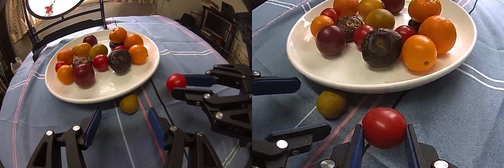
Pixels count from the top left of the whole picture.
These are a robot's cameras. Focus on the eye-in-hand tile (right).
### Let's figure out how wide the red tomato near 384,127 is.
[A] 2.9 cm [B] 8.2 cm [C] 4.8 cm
[A]

